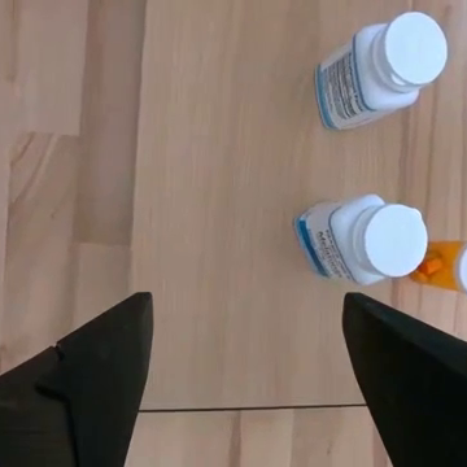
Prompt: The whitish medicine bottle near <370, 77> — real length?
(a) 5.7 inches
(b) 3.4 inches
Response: (b)

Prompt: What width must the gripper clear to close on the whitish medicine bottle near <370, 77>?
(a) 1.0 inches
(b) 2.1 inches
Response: (b)

